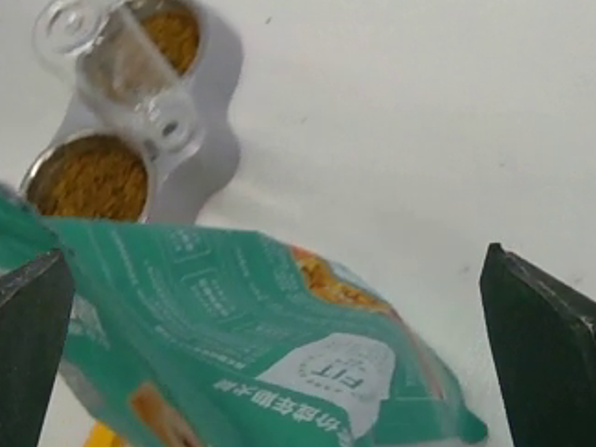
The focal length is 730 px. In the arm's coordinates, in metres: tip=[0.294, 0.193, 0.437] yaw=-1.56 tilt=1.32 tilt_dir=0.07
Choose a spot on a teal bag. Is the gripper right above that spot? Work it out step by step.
Teal bag: pixel (236, 354)
Where the gripper would land: (382, 392)
Error right in the image ≈ -0.059 m
Error up in the image ≈ 0.016 m
Image right, in the arm's axes = (cos(yaw), sin(yaw)) = (cos(-1.56), sin(-1.56)) = (0.011, -1.000)
Image up, in the arm's axes = (-sin(yaw), cos(yaw)) = (1.000, 0.011)
Move = error right · image right + error up · image up = -0.059 · (0.011, -1.000) + 0.016 · (1.000, 0.011) = (0.015, 0.059) m
New position = tip + move = (0.294, 0.193) + (0.015, 0.059) = (0.309, 0.252) m
Distance to move = √(0.015² + 0.059²) = 0.061 m
Lined up (within 0.02 m)? 0.061 ≥ 0.02, so no
